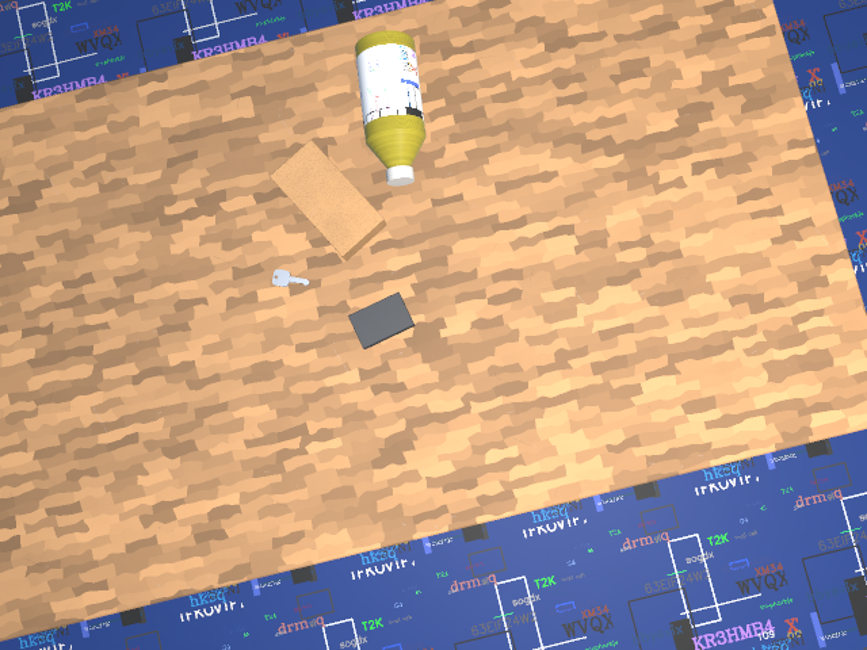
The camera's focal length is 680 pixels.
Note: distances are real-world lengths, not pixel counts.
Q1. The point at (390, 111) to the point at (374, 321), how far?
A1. around 0.221 metres

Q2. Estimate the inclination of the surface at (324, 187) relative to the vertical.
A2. around 90 degrees

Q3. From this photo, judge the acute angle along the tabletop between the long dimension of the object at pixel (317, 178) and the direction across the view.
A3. around 48 degrees

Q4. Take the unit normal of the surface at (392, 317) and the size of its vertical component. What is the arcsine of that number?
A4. around 90 degrees

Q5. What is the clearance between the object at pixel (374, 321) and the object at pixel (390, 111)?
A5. around 0.117 metres

